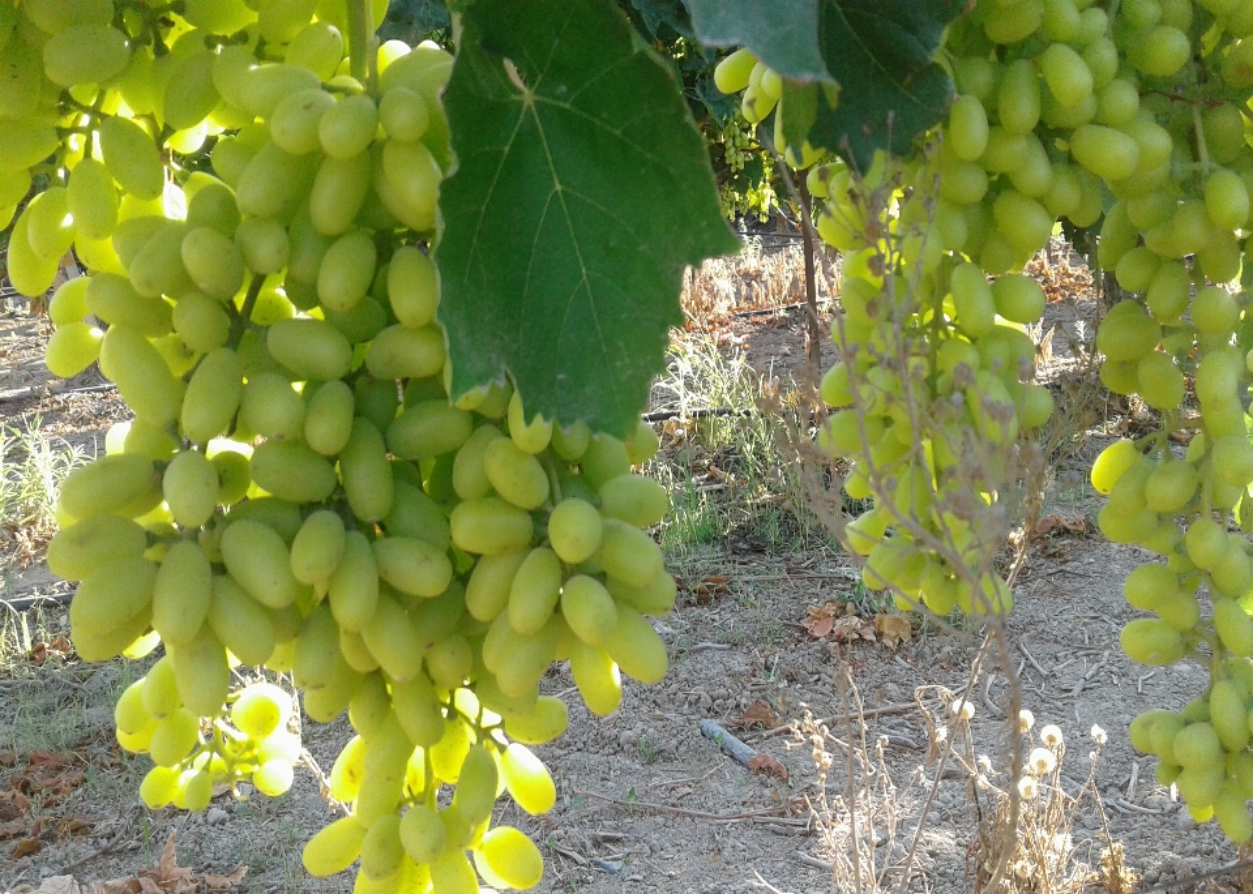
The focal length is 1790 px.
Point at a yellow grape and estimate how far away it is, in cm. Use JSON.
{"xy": [367, 473], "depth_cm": 40.4}
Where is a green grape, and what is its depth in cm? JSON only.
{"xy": [384, 771], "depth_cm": 43.2}
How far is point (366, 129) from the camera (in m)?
0.393
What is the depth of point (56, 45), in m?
0.419
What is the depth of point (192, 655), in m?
0.402
